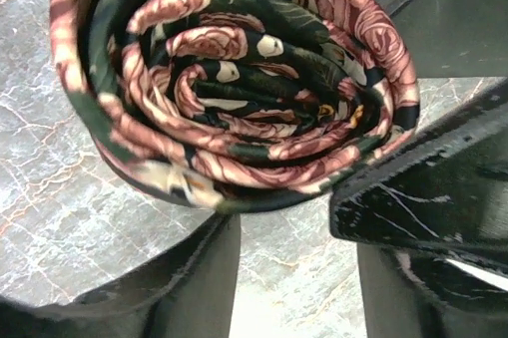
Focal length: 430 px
the fabric located at [238, 73] from gripper fingertips:
5.6 cm
